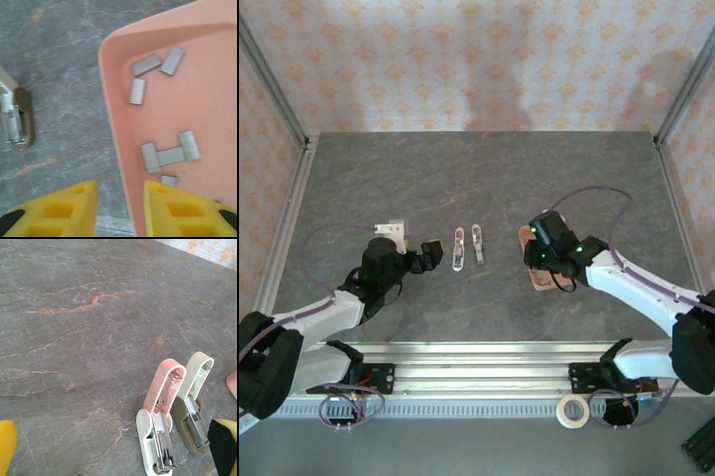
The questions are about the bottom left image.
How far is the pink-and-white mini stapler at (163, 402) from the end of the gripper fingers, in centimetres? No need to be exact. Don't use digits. Twelve centimetres
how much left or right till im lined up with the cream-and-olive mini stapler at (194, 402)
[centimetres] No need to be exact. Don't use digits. Nine centimetres right
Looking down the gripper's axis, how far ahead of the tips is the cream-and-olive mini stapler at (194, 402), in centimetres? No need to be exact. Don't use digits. Eleven centimetres
